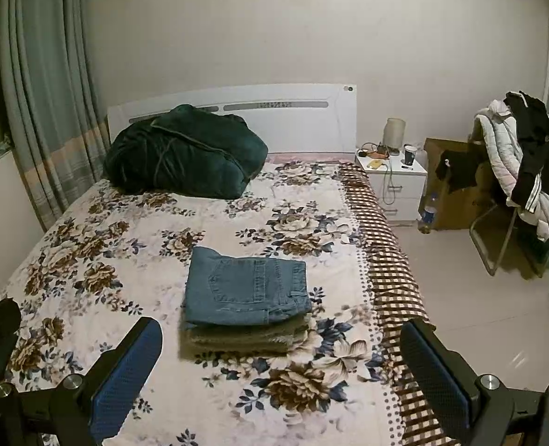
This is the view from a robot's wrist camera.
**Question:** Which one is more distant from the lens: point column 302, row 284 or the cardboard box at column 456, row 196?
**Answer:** cardboard box at column 456, row 196

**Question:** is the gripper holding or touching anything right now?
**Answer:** no, the gripper is open and isn't holding anything.

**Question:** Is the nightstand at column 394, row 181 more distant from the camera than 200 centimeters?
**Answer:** No

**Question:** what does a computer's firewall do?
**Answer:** it filters network traffic to block unwanted connections.

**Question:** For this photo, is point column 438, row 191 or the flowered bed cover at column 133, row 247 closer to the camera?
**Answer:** flowered bed cover at column 133, row 247

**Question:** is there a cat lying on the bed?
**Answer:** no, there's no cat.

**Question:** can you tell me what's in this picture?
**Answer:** it's a bedroom with a bed covered in a floral sheet, with folded clothes and a bunched dark green quilt on it, a white nightstand beside it, and a chair piled with clothes on the right.

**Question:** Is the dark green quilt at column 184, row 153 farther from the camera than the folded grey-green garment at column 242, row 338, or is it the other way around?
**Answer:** dark green quilt

